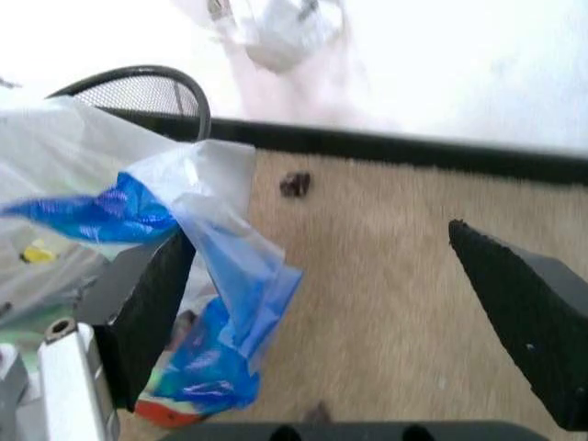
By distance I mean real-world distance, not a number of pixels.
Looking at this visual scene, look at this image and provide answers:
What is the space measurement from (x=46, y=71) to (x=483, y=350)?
96.6 cm

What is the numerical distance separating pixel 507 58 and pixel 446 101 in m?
0.083

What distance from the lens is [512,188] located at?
50.2 centimetres

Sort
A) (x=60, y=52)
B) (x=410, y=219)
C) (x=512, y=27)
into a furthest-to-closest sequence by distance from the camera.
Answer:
(x=60, y=52)
(x=410, y=219)
(x=512, y=27)

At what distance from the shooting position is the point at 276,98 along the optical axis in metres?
0.545

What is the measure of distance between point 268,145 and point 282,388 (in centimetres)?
36.6

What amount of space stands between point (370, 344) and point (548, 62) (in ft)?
1.194

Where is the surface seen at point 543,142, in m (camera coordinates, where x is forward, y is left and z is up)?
(0.443, -0.380, 0.092)

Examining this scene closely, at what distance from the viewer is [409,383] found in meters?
0.385

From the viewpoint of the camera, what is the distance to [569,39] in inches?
14.40

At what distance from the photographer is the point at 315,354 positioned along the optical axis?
41.8cm

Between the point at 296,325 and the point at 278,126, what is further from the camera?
the point at 278,126

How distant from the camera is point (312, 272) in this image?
1.583ft

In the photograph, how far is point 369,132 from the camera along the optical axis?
525mm

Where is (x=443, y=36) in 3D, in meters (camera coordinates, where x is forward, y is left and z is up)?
(0.405, -0.209, 0.194)

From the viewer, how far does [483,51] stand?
0.401 m

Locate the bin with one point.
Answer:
(137,87)

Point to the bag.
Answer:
[83,146]
